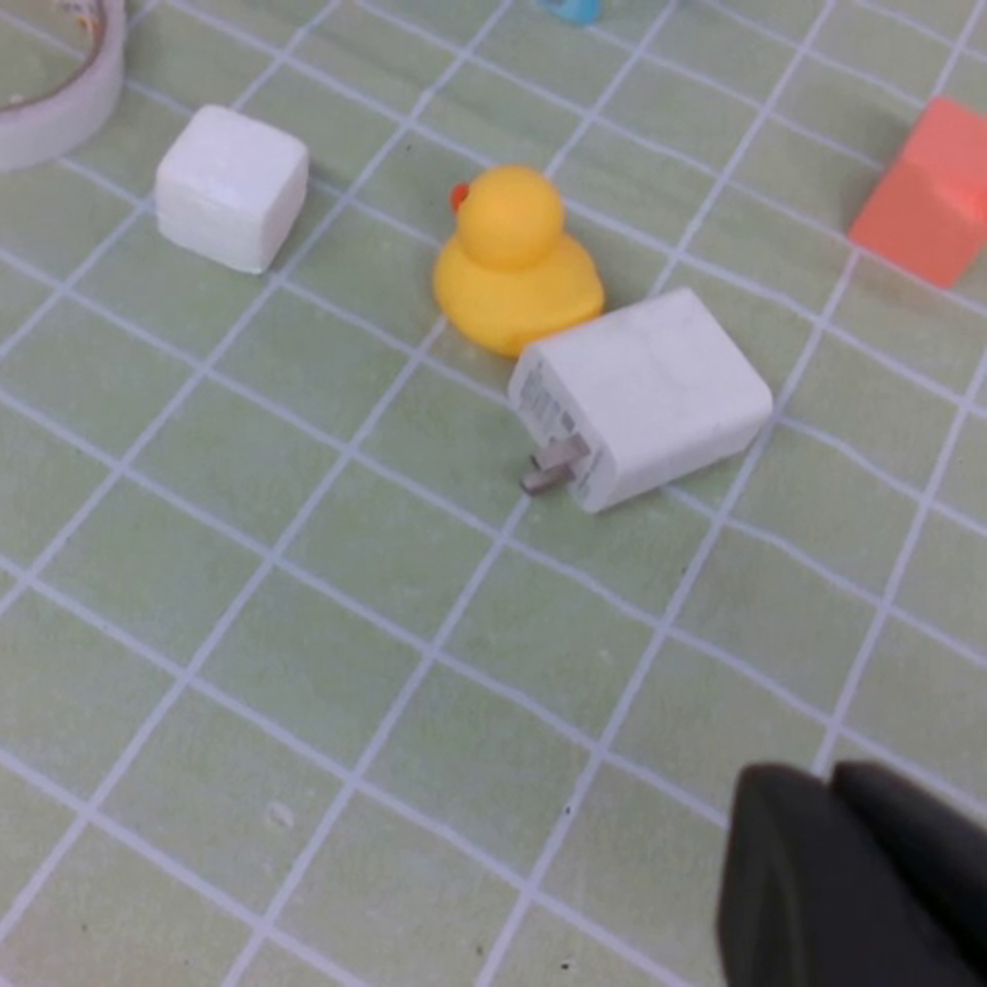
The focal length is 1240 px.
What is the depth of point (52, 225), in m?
0.386
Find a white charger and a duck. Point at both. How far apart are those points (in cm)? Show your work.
White charger: at (642, 395), depth ≈ 34.3 cm
Duck: at (519, 282), depth ≈ 36.5 cm
Difference across the image ≈ 4.6 cm
Depth difference = 36.5 - 34.3 = 2.2 cm
Straight-line distance = √(difference across the image² + depth difference²) = √(4.6² + 2.2²) = 5.1 cm
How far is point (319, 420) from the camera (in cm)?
36.3
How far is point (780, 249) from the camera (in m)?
0.417
